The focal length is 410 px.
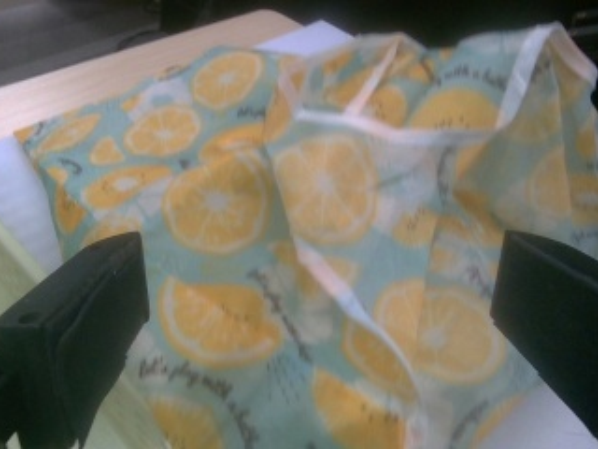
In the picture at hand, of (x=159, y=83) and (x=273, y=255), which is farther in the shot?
(x=159, y=83)

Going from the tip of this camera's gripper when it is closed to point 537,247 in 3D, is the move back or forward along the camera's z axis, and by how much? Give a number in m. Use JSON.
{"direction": "back", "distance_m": 0.030}

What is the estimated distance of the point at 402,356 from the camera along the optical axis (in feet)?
0.529

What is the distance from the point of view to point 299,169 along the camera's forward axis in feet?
0.651

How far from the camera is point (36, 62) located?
1.439m

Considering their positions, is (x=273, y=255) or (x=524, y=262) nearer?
(x=524, y=262)

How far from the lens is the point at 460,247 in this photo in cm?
23.6

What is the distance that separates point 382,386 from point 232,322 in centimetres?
6.3

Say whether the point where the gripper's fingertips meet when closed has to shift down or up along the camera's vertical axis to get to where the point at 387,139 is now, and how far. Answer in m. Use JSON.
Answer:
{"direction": "up", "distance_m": 0.052}

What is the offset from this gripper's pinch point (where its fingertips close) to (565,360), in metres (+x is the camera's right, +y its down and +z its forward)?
(0.045, 0.018, -0.037)

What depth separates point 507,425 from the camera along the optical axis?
257mm

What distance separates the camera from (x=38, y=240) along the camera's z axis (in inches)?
10.66

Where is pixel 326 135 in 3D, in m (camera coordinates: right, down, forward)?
(0.013, -0.045, 0.207)

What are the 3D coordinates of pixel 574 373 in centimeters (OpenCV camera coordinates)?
(4.9, 2.7, 7.5)

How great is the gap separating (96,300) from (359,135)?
167 mm

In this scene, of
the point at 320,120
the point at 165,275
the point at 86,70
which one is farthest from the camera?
the point at 86,70

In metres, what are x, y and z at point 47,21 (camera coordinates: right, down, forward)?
(-1.041, -0.840, 1.620)

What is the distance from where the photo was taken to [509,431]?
0.256 m

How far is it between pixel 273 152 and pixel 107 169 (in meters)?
0.109

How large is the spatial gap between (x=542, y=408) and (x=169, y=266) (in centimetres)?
25.7

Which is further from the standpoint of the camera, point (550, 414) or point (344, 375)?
point (550, 414)

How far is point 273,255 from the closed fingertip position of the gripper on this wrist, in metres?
0.084

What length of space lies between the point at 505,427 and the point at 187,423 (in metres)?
0.212

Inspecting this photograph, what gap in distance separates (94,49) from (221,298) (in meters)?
1.767

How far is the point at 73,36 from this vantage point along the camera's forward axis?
159.7cm

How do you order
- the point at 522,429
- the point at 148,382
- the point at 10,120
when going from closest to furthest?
1. the point at 148,382
2. the point at 522,429
3. the point at 10,120

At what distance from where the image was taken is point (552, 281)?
0.080 metres
